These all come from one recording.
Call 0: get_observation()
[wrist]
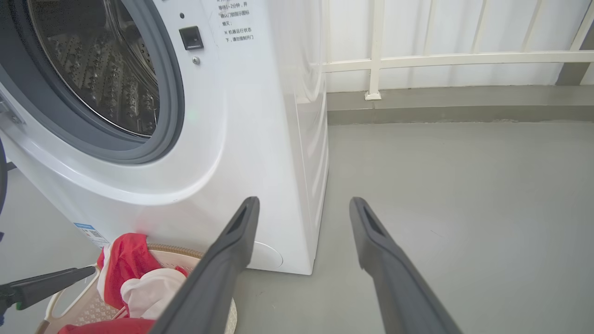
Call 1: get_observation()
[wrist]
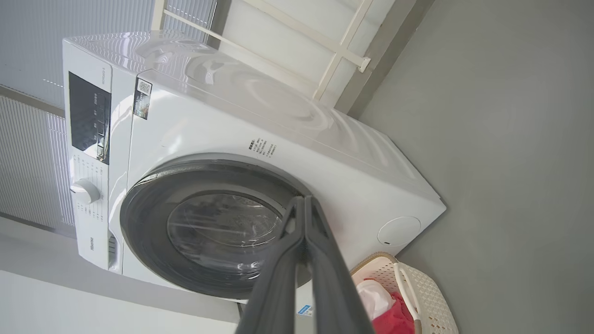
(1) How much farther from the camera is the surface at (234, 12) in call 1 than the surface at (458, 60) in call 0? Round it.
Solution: 16 centimeters
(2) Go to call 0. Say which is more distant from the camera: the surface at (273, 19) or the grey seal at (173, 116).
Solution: the grey seal at (173, 116)
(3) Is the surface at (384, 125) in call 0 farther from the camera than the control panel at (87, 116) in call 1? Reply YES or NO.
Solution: YES
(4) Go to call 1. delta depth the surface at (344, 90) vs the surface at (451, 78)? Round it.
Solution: 55 centimeters
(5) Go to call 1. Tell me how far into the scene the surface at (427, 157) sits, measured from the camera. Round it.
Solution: 73 centimeters
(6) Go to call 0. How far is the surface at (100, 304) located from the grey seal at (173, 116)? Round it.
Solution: 40 centimeters
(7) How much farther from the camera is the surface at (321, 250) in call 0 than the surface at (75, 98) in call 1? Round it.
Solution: 17 centimeters
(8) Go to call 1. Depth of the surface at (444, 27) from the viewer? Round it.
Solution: 87 centimeters
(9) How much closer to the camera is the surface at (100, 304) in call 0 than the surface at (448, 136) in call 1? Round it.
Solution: 25 centimeters
